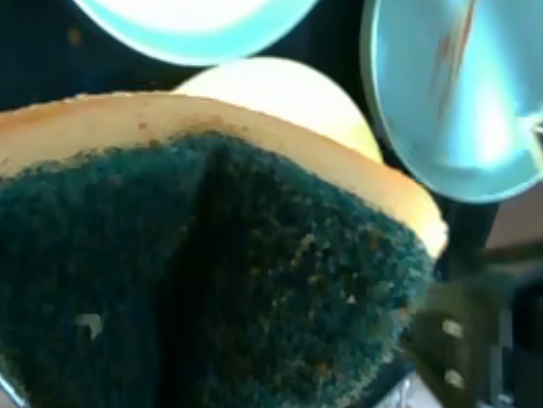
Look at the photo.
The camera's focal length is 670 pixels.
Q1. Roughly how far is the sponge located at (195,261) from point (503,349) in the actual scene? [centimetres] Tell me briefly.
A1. I'd say 21.1 centimetres.

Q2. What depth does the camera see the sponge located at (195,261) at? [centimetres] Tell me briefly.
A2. I'd estimate 6.9 centimetres.

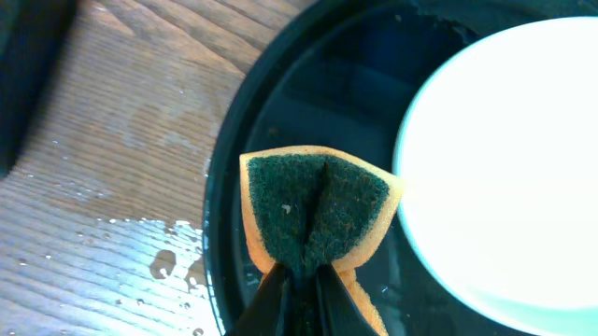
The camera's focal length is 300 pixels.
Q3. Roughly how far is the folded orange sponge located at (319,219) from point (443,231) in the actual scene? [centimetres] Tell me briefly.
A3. I'd say 11.9 centimetres.

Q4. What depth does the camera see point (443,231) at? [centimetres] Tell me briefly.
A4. I'd estimate 17.9 centimetres.

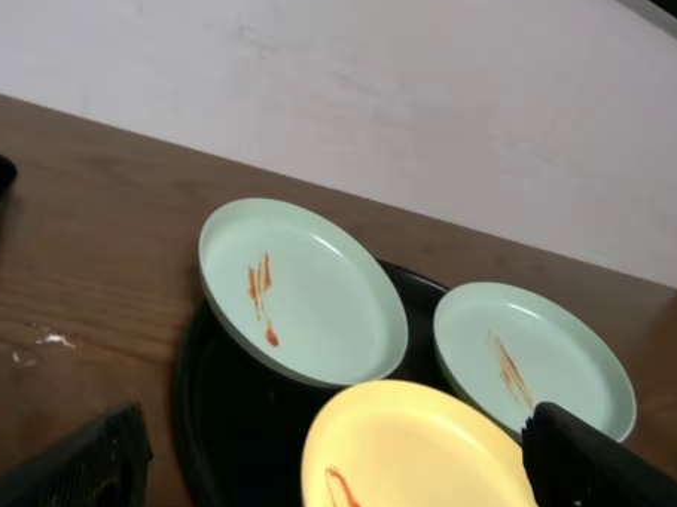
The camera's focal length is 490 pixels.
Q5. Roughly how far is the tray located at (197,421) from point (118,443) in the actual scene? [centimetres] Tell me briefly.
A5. I'd say 19.7 centimetres.

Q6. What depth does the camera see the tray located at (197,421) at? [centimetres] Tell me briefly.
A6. I'd estimate 26.8 centimetres.

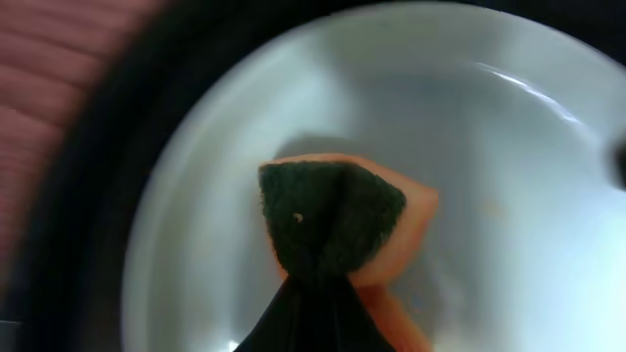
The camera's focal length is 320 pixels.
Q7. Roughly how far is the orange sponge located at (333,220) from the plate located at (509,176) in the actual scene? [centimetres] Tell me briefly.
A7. I'd say 7.4 centimetres.

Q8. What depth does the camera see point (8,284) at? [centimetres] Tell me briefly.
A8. I'd estimate 11.3 centimetres.

